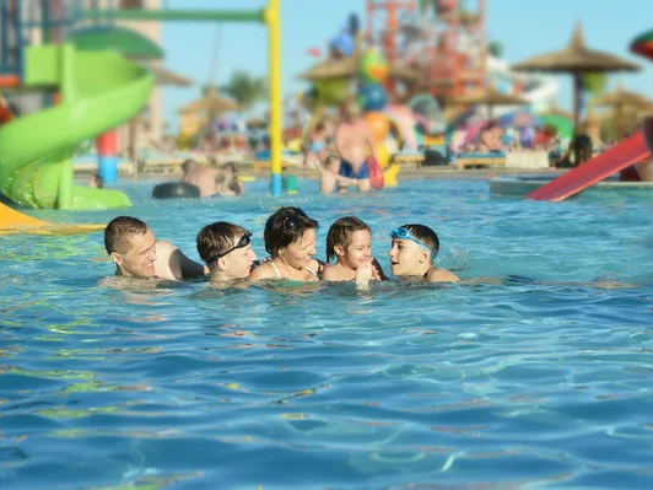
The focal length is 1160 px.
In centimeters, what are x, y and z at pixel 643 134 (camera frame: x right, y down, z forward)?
(103, -36, 375)

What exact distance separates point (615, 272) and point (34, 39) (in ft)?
30.5

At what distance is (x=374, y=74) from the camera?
41.3 metres

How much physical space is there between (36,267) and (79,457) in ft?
17.5

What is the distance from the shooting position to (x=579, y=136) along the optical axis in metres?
24.0

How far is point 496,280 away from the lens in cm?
720

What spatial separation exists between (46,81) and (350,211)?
386cm

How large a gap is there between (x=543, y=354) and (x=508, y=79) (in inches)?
2602

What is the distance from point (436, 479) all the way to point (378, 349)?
6.27 ft

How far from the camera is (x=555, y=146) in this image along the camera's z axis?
1094 inches

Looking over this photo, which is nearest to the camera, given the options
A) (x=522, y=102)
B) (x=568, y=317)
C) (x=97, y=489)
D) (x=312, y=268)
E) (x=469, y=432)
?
(x=97, y=489)

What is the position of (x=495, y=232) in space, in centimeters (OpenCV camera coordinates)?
(166, -12, 1138)

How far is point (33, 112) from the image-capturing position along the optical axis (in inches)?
514

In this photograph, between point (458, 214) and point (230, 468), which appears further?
point (458, 214)

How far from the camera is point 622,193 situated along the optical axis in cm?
1476

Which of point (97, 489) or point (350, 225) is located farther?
point (350, 225)

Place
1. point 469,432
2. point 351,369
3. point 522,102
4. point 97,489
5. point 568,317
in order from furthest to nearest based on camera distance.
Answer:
point 522,102
point 568,317
point 351,369
point 469,432
point 97,489

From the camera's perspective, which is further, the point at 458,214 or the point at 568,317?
the point at 458,214

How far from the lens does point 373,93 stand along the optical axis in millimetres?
37731

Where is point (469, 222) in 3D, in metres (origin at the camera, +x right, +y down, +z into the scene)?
(1.54, -0.24, 12.46)

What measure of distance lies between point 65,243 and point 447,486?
24.6 feet

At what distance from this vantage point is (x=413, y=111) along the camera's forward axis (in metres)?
45.2

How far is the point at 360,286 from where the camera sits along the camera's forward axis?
22.0ft
